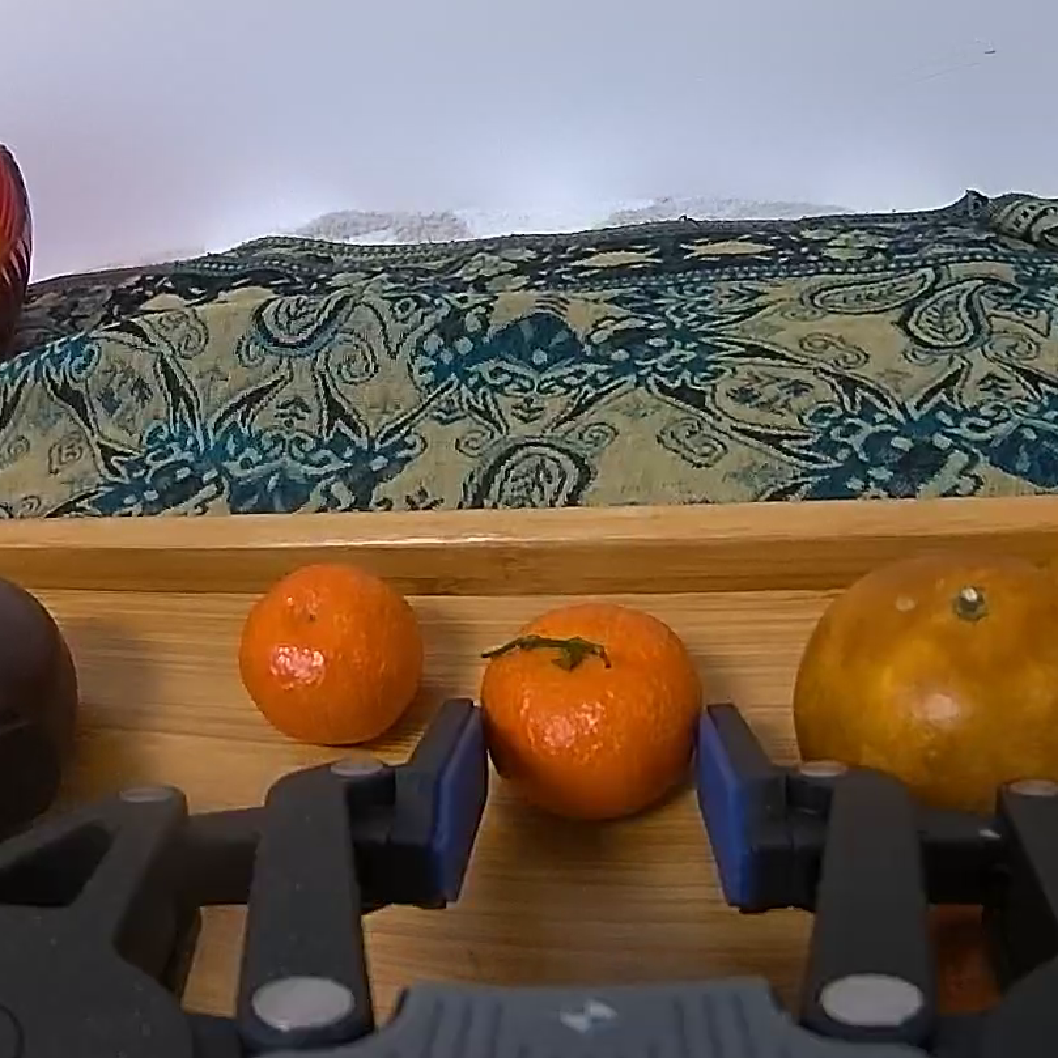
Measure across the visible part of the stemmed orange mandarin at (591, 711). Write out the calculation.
Actual size ~ 3.9 cm
Edges: (591, 602), (591, 820)
Apparent size = 820 - 602 = 218 px
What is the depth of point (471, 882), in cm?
16.4
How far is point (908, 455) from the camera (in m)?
0.260
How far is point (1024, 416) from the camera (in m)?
0.269
